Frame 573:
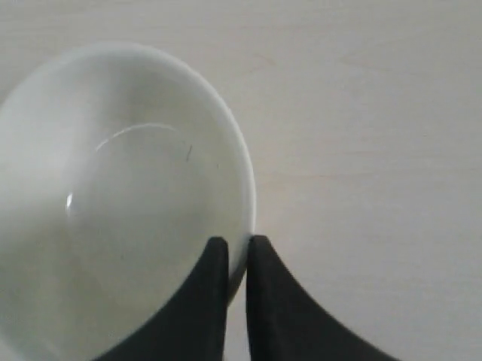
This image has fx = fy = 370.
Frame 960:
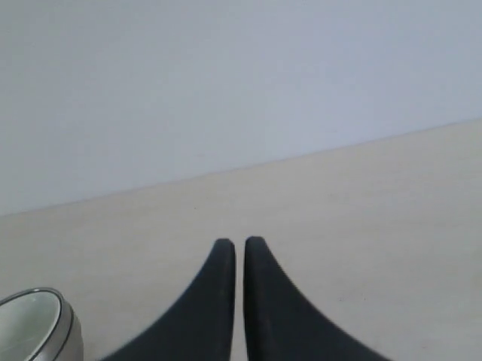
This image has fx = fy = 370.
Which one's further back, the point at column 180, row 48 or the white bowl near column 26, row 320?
The point at column 180, row 48.
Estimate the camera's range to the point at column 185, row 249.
51.6 centimeters.
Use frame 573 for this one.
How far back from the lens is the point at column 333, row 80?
17.5 centimeters.
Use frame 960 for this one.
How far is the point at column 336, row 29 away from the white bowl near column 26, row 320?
57.4 centimeters.
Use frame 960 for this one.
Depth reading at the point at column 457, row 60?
59.2 centimeters.
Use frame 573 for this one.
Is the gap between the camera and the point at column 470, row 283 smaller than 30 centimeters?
Yes.
